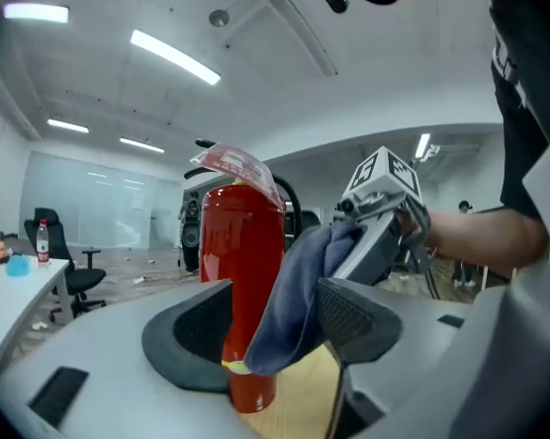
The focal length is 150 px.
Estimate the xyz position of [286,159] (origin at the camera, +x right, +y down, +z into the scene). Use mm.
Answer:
(189, -995, 2356)

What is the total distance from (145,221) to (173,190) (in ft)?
4.414

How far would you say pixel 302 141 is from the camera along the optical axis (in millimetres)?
2040

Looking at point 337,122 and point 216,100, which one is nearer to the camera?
point 337,122

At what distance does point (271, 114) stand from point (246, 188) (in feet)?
9.688

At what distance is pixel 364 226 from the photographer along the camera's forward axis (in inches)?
5.73

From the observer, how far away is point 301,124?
2.059 metres

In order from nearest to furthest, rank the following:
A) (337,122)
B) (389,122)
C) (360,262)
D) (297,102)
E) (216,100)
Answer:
(360,262), (389,122), (337,122), (297,102), (216,100)

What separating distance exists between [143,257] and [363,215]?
14.769 ft

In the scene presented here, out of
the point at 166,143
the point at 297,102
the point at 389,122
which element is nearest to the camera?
the point at 389,122

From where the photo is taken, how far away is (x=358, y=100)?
1.541 m

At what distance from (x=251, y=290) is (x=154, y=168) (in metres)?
5.584

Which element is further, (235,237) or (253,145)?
(253,145)

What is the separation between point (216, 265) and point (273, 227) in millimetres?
93

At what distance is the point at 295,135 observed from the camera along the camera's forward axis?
6.944 feet

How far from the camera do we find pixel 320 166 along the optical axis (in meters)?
4.478

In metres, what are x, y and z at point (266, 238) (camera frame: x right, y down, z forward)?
(-0.011, 0.026, 0.203)

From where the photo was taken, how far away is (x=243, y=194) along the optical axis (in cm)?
19.1

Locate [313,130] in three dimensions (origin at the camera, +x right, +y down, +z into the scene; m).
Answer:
(0.564, -1.317, 1.941)

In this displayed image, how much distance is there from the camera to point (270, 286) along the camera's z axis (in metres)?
0.207

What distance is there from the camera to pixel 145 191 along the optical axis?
3.718m

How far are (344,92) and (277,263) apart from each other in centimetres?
260.5

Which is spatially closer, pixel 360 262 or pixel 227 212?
pixel 360 262
